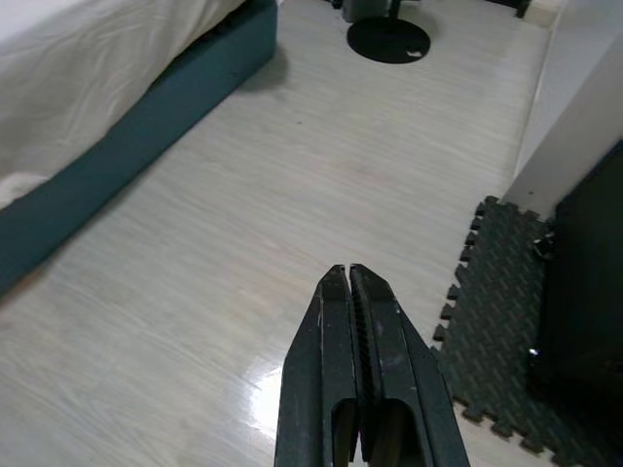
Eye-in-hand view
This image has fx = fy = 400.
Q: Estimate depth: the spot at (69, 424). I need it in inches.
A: 27.7
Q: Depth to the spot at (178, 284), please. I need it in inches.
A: 34.6
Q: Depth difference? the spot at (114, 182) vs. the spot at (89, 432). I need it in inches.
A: 11.1
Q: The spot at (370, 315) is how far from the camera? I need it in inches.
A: 3.2
